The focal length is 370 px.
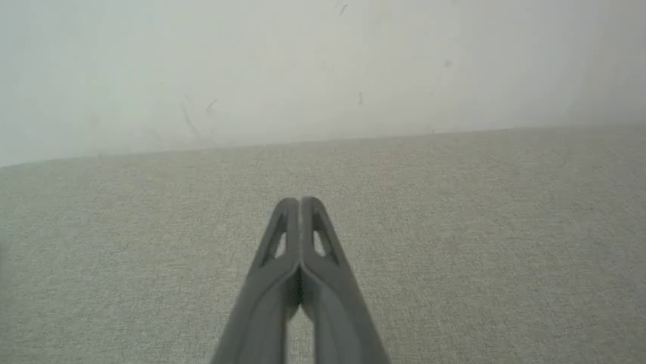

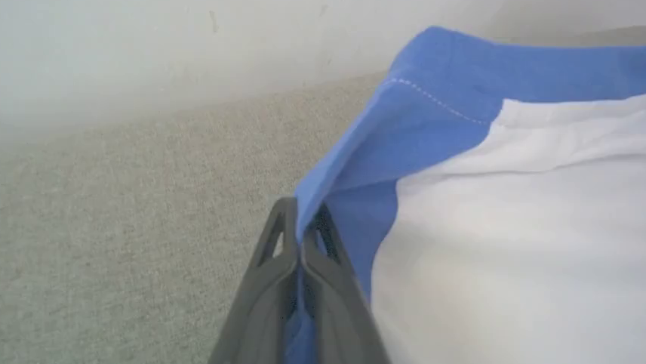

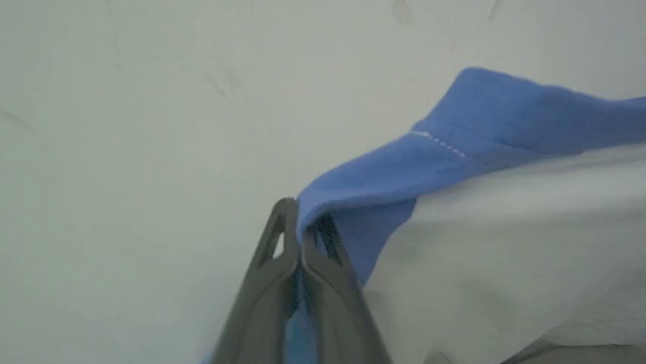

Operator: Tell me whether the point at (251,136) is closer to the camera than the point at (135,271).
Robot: yes
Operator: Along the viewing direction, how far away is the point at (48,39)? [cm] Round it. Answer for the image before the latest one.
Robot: approx. 29 centimeters
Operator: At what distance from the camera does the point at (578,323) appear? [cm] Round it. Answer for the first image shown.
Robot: approx. 23 centimeters
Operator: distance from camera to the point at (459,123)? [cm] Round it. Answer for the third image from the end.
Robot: approx. 61 centimeters
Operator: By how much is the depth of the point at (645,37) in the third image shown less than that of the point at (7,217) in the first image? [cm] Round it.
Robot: 11 centimeters
